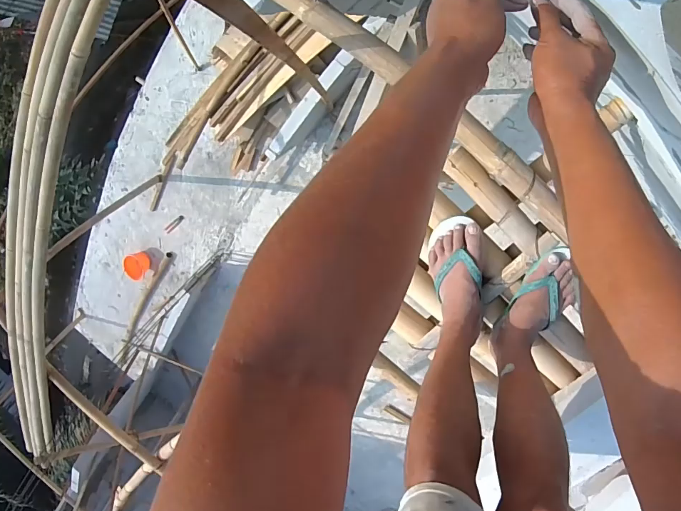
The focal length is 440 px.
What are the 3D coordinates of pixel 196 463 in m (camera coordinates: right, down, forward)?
(-0.062, 0.081, 0.158)

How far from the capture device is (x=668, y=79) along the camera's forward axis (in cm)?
31.9

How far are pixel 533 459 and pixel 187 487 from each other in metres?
0.524

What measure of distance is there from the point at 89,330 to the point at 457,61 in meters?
4.435

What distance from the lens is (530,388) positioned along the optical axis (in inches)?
25.85

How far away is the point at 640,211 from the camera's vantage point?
247 millimetres

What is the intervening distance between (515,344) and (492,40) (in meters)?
0.602

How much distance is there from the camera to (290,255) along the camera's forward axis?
215mm

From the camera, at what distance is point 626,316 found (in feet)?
0.743

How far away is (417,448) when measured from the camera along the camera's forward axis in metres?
0.556

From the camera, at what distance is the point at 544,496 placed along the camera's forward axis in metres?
0.447

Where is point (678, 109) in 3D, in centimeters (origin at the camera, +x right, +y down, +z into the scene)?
(34.3, -16.6, 34.2)

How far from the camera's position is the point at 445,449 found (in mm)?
523

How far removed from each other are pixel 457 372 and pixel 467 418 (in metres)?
0.092

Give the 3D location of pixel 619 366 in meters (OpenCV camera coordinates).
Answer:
(0.173, 0.068, 0.228)

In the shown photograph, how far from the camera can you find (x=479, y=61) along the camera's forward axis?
306 mm
